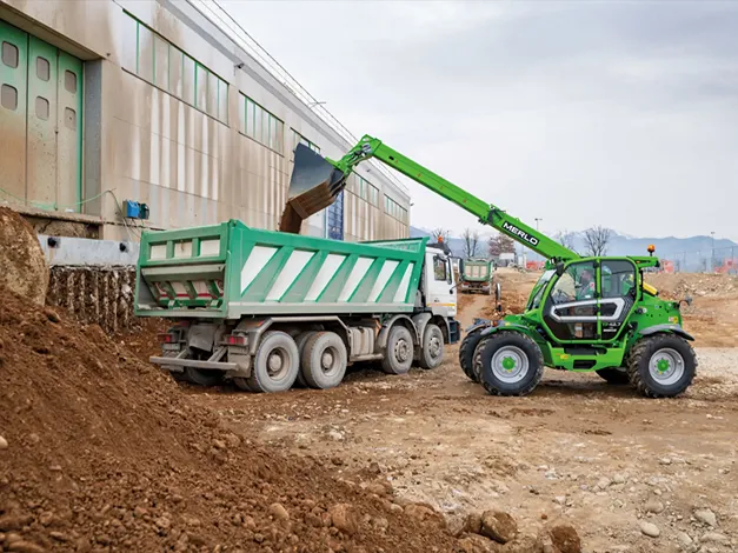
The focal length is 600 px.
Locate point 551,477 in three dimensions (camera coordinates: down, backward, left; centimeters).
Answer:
(176, -529, -160)

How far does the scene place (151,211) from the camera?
595 inches

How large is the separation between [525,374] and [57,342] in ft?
22.5

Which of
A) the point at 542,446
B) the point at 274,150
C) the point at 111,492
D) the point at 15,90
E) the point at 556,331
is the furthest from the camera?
the point at 274,150

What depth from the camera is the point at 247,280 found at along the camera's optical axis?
8891 millimetres

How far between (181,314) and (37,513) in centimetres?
704

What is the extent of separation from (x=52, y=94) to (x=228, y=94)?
6.70 meters

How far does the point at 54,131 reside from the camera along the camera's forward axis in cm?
1294

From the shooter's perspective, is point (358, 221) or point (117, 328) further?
point (358, 221)

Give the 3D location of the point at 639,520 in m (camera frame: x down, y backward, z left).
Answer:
(1.78, -4.40, -1.97)

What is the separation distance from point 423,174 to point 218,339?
5.60 metres

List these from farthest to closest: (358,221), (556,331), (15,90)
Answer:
(358,221)
(15,90)
(556,331)

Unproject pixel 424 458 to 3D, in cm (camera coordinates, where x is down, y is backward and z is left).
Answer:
(171, -568, -52)

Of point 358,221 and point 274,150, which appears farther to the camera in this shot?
point 358,221

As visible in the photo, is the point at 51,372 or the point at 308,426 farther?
the point at 308,426

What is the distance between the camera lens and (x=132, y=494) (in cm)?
294

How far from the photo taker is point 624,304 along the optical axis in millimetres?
9461

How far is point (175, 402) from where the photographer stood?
4.79m

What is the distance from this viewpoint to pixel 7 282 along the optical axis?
6203 mm

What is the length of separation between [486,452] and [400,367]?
20.1 ft

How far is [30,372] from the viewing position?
3555 millimetres

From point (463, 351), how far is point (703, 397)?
3.81m

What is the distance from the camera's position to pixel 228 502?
3275 millimetres
